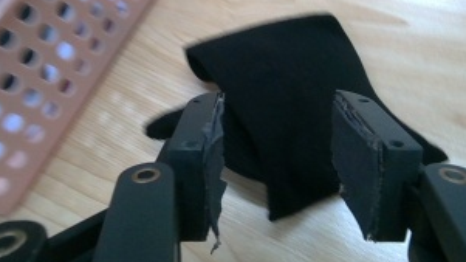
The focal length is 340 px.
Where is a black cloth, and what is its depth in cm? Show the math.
Position in the image: (279, 64)
Edges: (267, 24), (330, 195)
Size in the image = √((330 − 267)² + (195 − 24)²) = 182 px
Actual size ≈ 10.5 cm
Depth = focal length × actual size / size in the image = 340 × 10.5 / 182 = 19.6 cm
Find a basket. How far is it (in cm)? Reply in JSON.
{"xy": [3, 99], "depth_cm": 15.8}
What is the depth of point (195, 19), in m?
0.23
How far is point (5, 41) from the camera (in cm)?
15.3
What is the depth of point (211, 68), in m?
0.19
